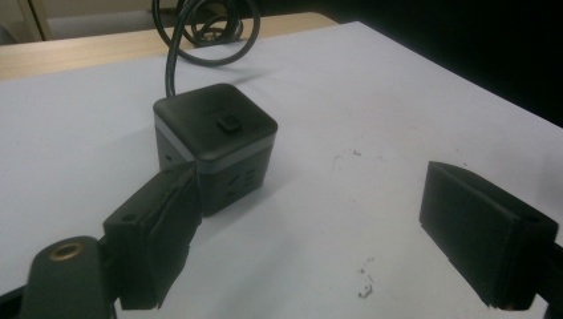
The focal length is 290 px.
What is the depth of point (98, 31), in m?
1.30
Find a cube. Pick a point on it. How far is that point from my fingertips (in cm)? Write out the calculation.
Where the fingertips would meet: at (306, 178), depth ≈ 11.4 cm
Cube: at (217, 142), depth ≈ 15.9 cm
Ahead = object depth - fingertip depth = 15.9 - 11.4 = 4.5 cm
Right of the fingertips ≈ -4.5 cm
Down from the fingertips ≈ -1.7 cm
Distance = √(ahead² + right² + down²) = √(4.5² + (-4.5)² + (-1.7)²) = 6.6 cm
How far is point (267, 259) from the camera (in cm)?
18.0
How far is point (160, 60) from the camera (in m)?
0.30
